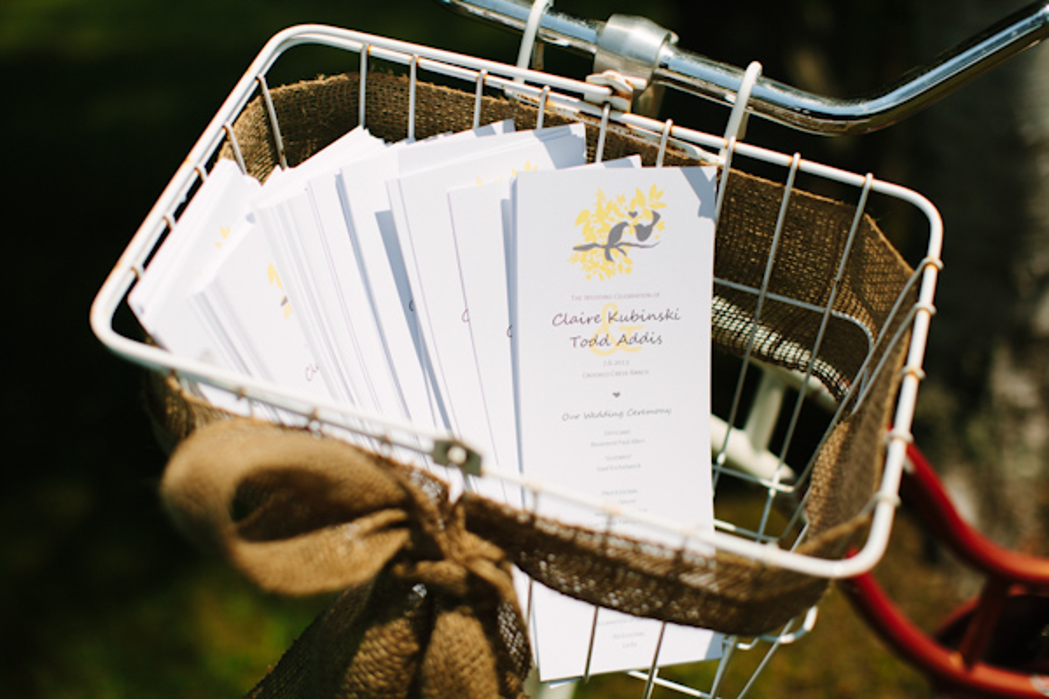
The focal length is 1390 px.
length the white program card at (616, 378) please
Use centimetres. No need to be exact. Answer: Approximately 24 cm
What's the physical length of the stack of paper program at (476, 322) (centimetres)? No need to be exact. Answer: Approximately 27 cm
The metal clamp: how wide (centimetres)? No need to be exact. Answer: Approximately 4 cm
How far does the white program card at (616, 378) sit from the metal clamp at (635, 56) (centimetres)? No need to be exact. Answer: Approximately 16 cm
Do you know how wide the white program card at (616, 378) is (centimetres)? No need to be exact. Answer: Approximately 9 cm
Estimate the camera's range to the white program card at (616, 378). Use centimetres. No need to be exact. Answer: Approximately 67 cm
